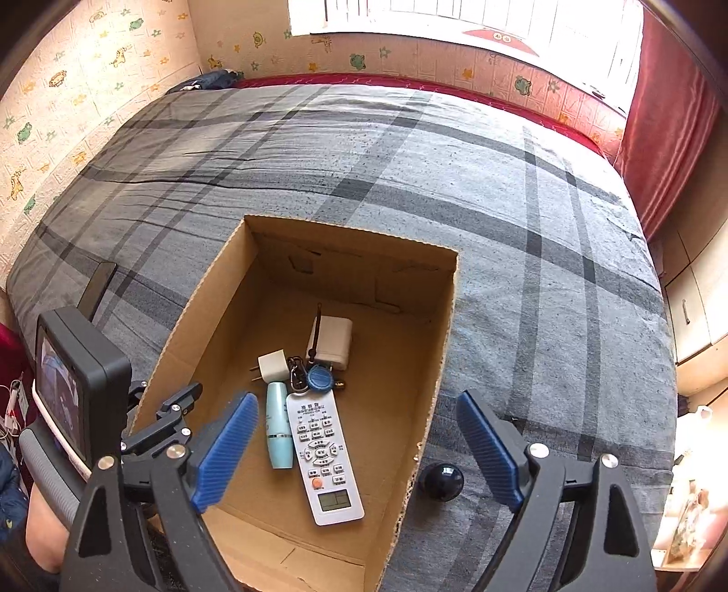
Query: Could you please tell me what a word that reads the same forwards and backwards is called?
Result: Such a word is called a palindrome.
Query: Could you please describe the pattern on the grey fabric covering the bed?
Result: It has a plaid pattern of darker stripes crossing one another.
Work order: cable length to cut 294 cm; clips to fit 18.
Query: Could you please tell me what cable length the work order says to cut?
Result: 294 cm
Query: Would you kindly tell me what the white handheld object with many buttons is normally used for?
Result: Controlling an appliance remotely
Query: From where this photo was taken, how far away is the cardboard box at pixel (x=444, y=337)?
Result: 7.8 in
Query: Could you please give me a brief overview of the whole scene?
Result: A gripper with blue pads is held over a bed, where an open box contains several small items. A shiny dark ball rests on the bedding beside the box. Behind the bed are a bright window, a red curtain and a wall decorated with small colourful figures.
